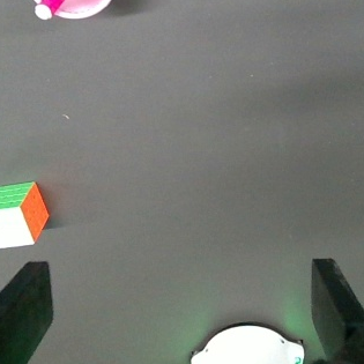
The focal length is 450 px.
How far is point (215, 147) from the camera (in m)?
0.588
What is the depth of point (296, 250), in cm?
66.0
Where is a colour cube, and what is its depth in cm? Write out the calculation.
Location: (12, 215)
Endpoints: (8, 184), (16, 246)
Apparent size = sqrt((16 - 8)^2 + (246 - 184)^2) = 63 px
True size: about 8.4 cm
Distance from the camera = focal length * true size / apparent size = 450 * 8.4 / 63 = 60.0 cm
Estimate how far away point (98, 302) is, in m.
0.706
